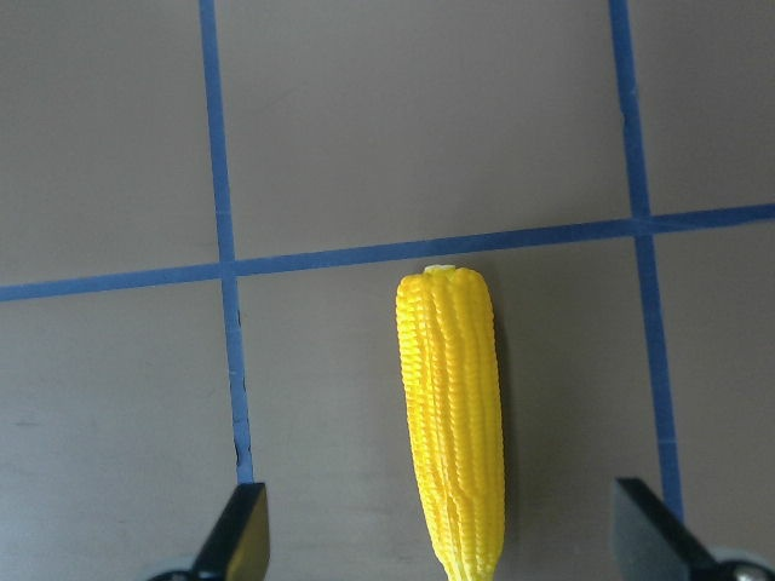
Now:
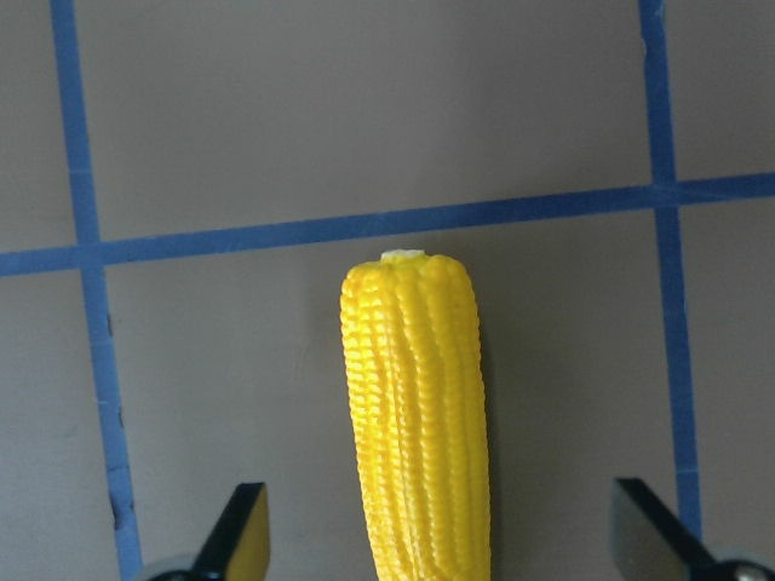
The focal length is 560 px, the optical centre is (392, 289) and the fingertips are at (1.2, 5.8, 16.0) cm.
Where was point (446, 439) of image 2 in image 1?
[466, 395]
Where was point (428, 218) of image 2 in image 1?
[462, 244]
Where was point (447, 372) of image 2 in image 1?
[467, 347]
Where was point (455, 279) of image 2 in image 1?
[474, 284]
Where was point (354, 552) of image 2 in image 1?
[406, 492]
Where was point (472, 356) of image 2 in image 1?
[487, 339]
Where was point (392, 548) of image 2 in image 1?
[430, 476]
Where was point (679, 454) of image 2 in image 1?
[660, 427]
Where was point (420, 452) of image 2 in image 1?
[448, 403]
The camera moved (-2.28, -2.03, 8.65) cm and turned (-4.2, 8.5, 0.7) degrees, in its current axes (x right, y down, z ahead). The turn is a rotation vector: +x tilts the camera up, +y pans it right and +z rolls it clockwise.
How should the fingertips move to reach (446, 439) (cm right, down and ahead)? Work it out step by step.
In image 1: (466, 395)
Lens distortion: small
Without the rotation = (466, 395) rotated by (4.2, -8.5, -0.7) degrees = (383, 352)
Parallax in y = 352 - 439 = -87 px
Pixels from centre = 352 - 289 = 63 px
Depth = (focal length * move down - pixels from centre * move ahead) / parallax = (560 * (-2.03) - 63 * 8.65) / (-87) = (-1136.8 - 544.95) / (-87) = -1681.75 / (-87) = 19.3 cm
Right of the camera = (x - centre x) * depth / focal length = (446 - 392) * 19.3 / 560 = 1.9 cm
Down from the camera = (y - centre y) * depth / focal length = (439 - 289) * 19.3 / 560 = 5.2 cm
Offset = (right, down, depth) - fingertips = (1.9, 5.2, 19.3) - (1.2, 5.8, 16.0) = (0.7, -0.6, 3.3) cm
Would the fingertips close on that exact spot? no
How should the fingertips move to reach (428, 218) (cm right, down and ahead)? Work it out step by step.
In image 1: (462, 244)
Lens distortion: small
Without the rotation = (462, 244) rotated by (4.2, -8.5, -0.7) degrees = (378, 202)
Parallax in x = 378 - 428 = -50 px
Pixels from centre = 378 - 392 = -14 px
Depth = (focal length * move right - pixels from centre * move ahead) / parallax = (560 * (-2.28) - (-14) * 8.65) / (-50) = (-1276.8 - (-121.1)) / (-50) = -1155.7 / (-50) = 23.1 cm
Right of the camera = (x - centre x) * depth / focal length = (428 - 392) * 23.1 / 560 = 1.5 cm
Down from the camera = (y - centre y) * depth / focal length = (218 - 289) * 23.1 / 560 = -2.9 cm
Offset = (right, down, depth) - fingertips = (1.5, -2.9, 23.1) - (1.2, 5.8, 16.0) = (0.3, -8.7, 7.1) cm
Would the fingertips close on that exact spot? no
